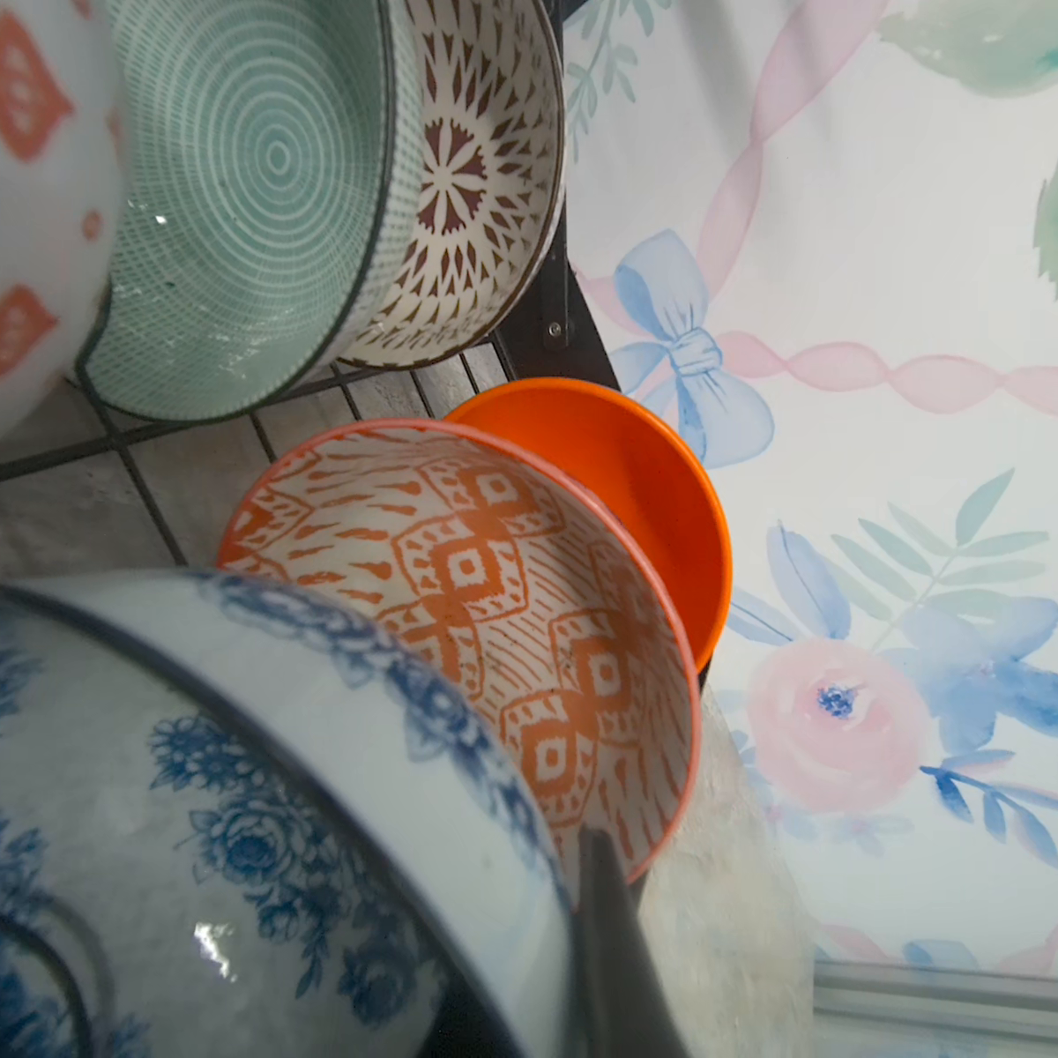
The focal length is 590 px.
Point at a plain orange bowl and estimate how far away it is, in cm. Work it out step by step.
Pixel: (618, 468)
Endpoints: (515, 381), (730, 596)
Span in pixels = √((730 − 515)² + (596 − 381)²) = 304 px
True span ≈ 9.1 cm
Distance from the camera = focal length × true span ÷ span in pixels = 590 × 9.1 ÷ 304 = 17.7 cm
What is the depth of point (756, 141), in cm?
32.0
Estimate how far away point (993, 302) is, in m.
0.307
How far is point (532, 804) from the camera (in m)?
0.080
